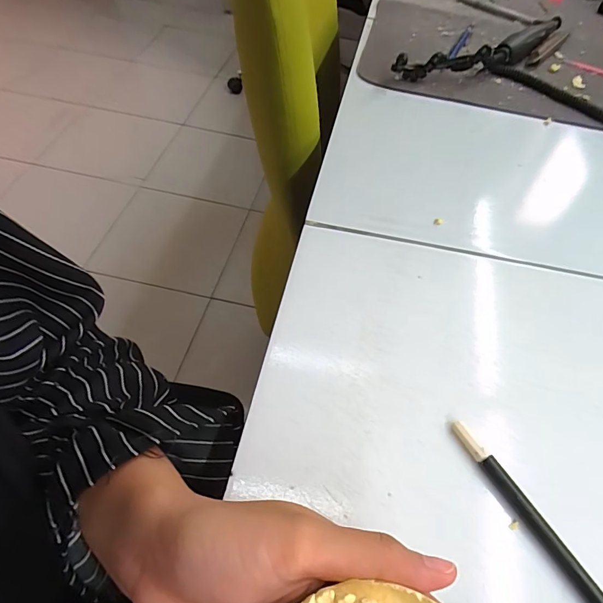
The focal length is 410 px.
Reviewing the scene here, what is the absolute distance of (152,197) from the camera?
1.47 metres

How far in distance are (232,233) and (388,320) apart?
3.956 feet

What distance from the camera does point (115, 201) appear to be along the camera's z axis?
57.17 inches

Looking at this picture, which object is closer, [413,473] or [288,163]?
[413,473]

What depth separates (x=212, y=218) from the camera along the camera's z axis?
1.46 metres

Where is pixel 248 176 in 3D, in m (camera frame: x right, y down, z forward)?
(-0.188, -0.457, 1.584)

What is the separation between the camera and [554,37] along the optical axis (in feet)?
1.68

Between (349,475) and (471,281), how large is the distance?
6.60 inches

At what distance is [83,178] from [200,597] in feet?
5.11

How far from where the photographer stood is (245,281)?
1.25 metres

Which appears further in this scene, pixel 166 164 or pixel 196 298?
pixel 166 164

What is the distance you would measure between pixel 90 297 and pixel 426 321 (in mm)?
235

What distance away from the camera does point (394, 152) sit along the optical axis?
1.612ft

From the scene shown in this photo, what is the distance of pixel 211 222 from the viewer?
1.45 meters

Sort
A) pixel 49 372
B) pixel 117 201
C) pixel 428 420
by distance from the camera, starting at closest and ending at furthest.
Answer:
pixel 428 420 < pixel 49 372 < pixel 117 201

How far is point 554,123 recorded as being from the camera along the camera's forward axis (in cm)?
42.6

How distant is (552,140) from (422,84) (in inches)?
5.95

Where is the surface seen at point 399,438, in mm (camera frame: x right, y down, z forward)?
(57, 79, 228)

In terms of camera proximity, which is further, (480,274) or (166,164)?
(166,164)

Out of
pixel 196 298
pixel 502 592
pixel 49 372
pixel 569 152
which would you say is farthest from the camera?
pixel 196 298

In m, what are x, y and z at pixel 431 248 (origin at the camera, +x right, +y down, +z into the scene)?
(0.102, -0.040, 0.318)

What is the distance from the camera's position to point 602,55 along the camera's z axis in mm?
543

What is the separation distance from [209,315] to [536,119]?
1.00 metres
